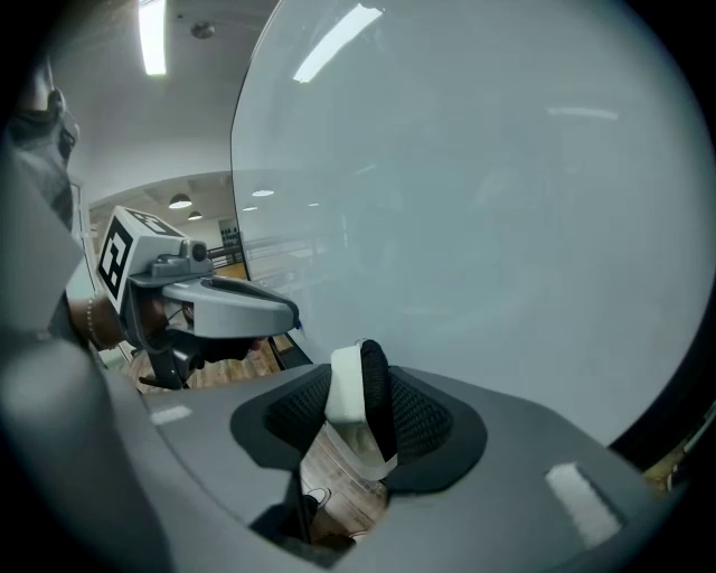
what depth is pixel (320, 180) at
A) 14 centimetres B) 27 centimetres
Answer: A
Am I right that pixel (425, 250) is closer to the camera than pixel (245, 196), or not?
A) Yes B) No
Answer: A
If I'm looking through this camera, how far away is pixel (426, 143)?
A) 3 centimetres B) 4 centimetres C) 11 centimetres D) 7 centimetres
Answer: D
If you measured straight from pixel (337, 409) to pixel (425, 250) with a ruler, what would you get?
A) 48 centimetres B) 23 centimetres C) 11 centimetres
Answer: C
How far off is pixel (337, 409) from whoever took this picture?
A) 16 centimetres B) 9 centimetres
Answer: B
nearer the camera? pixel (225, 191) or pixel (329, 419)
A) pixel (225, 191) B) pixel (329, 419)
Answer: B
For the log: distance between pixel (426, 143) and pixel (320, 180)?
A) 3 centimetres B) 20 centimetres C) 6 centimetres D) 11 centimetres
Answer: D
